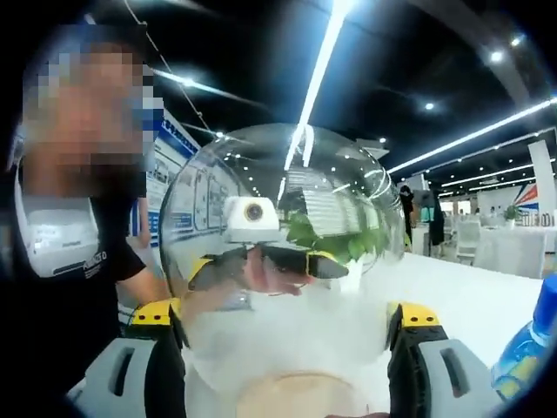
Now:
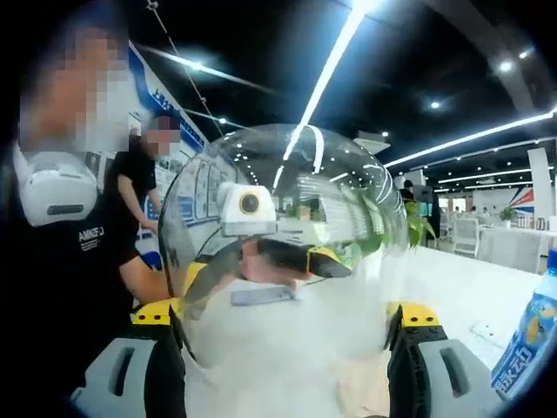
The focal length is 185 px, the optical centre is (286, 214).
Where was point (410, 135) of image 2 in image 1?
[408, 139]
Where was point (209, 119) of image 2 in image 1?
[207, 133]
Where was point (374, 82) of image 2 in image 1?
[367, 85]
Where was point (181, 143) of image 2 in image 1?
[179, 156]
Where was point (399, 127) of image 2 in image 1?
[396, 131]
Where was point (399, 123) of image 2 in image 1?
[396, 127]
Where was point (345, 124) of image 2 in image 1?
[341, 130]
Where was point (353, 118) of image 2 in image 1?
[349, 126]
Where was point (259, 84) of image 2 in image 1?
[252, 100]
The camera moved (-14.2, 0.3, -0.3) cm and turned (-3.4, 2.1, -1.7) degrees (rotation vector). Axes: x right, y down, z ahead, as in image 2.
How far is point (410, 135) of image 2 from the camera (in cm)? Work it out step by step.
Match in image 1: (408, 139)
Lens distortion: too large to triangulate
Depth ≈ 301.0 cm
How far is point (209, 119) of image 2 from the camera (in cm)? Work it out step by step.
Match in image 1: (207, 133)
Lens distortion: too large to triangulate
Depth ≈ 317.7 cm
